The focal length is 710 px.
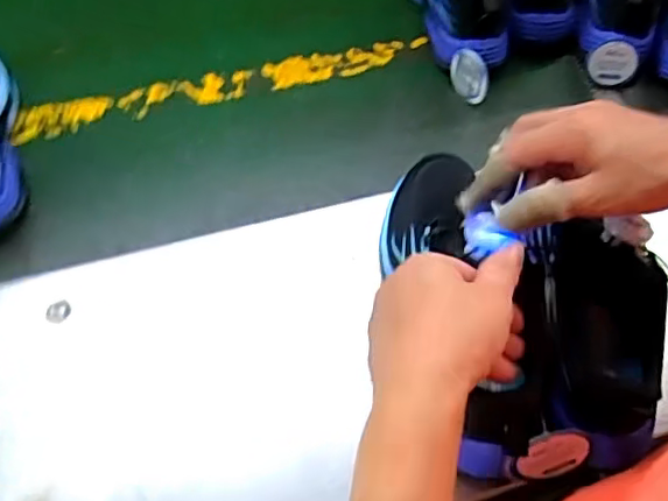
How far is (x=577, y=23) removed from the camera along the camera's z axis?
2.062ft

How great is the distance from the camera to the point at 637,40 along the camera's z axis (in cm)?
60.3

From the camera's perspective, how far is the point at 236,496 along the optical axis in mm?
470

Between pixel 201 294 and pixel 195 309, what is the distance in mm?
12

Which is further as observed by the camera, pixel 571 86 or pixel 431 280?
pixel 571 86

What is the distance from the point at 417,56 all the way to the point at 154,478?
16.51 inches

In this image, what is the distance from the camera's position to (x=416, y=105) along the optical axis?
64.7 centimetres

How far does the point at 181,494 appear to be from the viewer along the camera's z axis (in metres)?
0.472

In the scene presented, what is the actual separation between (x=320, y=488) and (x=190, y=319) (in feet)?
0.507

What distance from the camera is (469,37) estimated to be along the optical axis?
60.9 cm

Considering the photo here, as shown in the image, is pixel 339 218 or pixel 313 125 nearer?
pixel 339 218

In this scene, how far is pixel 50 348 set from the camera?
0.527 m

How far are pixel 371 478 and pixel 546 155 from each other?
20.9cm

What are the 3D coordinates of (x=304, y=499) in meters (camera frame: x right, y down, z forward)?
(-0.016, 0.153, 0.469)

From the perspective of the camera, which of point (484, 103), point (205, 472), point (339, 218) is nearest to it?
point (205, 472)

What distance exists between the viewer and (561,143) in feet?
1.248

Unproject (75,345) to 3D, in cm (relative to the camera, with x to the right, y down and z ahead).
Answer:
(-17.7, 6.3, 52.8)

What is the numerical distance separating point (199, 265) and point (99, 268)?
0.234 ft

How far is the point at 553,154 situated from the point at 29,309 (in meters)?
0.381

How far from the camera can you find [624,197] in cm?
35.9

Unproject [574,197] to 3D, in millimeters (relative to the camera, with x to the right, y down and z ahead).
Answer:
(130, -29, 373)

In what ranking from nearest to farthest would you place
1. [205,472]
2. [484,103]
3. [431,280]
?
[431,280] → [205,472] → [484,103]
